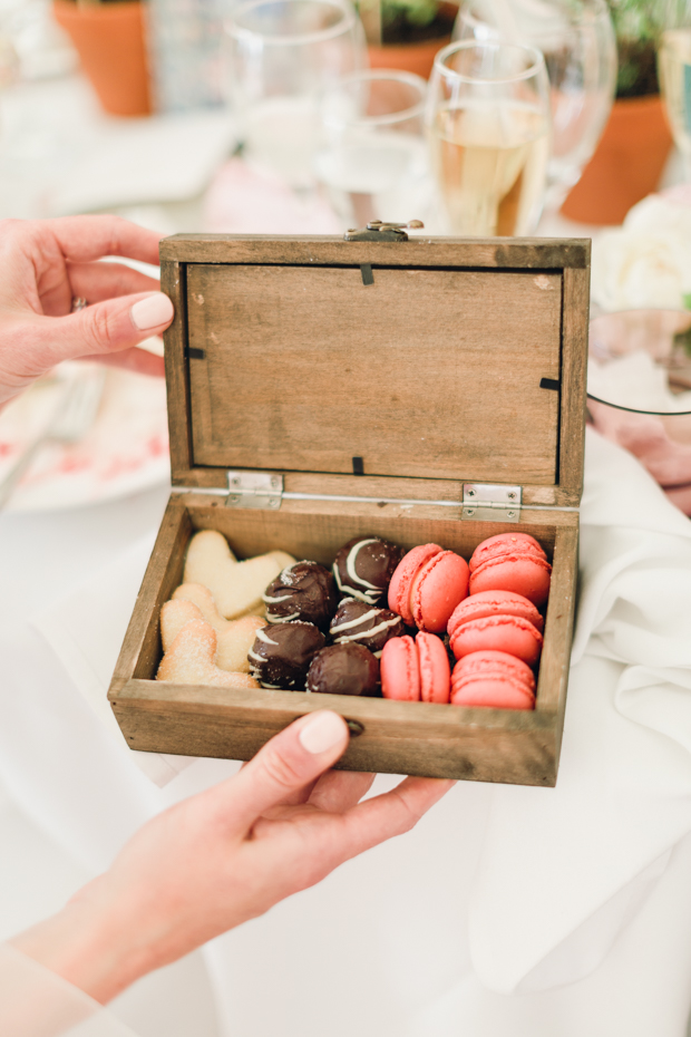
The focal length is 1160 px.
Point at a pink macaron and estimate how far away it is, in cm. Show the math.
Location: (494, 609)
Endpoints: (453, 611), (535, 608)
Span in the image = sqrt((535 - 453)^2 + (611 - 608)^2) = 82 px
True span: about 3.9 cm
Distance = focal length * true span / span in the image = 1160 * 3.9 / 82 = 55.2 cm
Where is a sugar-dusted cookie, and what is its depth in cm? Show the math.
Location: (232, 573)
Endpoints: (187, 554), (264, 588)
Span in the image = sqrt((264 - 187)^2 + (588 - 554)^2) = 84 px
True span: about 4.4 cm
Distance = focal length * true span / span in the image = 1160 * 4.4 / 84 = 60.8 cm
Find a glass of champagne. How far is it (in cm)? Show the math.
Location: (490, 136)
Endpoints: (486, 42), (493, 234)
Span in the image = sqrt((493 - 486)^2 + (234 - 42)^2) = 192 px
True span: about 10.7 cm
Distance = focal length * true span / span in the image = 1160 * 10.7 / 192 = 64.6 cm
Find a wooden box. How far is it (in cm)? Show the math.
Location: (368, 453)
Endpoints: (341, 765), (408, 243)
Span in the image = sqrt((408 - 341)^2 + (765 - 243)^2) = 526 px
True span: about 26.8 cm
Distance = focal length * true span / span in the image = 1160 * 26.8 / 526 = 59.1 cm
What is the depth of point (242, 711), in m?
0.51
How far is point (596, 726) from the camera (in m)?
0.54
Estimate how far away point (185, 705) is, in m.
0.52
